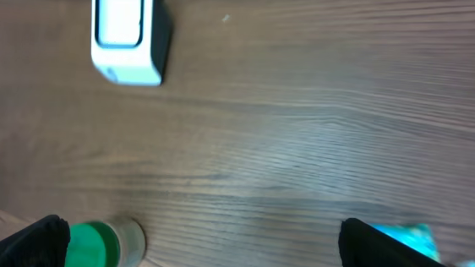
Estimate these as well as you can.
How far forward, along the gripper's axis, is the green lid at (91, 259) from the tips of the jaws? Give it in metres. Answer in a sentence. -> In the pointing direction, the distance still to close between the jaws and the green lid at (91, 259) is 0.121 metres.
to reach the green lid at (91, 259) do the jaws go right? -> no
